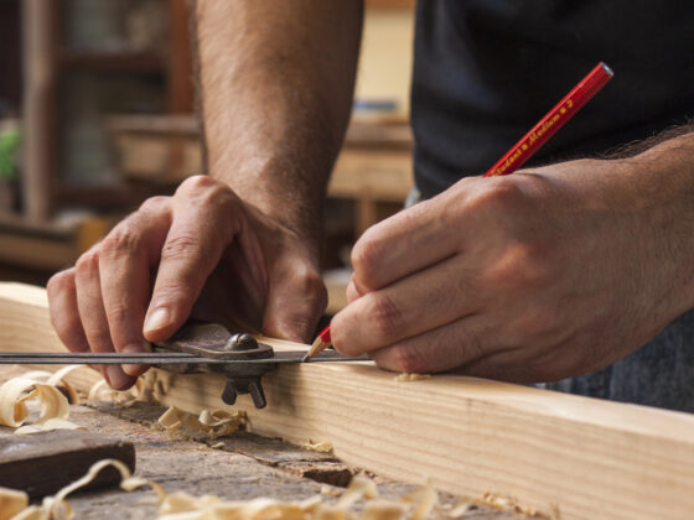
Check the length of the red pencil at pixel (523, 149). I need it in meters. 0.163 m
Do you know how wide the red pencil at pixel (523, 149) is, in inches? 0.3 in
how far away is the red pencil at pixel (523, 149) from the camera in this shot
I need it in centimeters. 61.0 cm
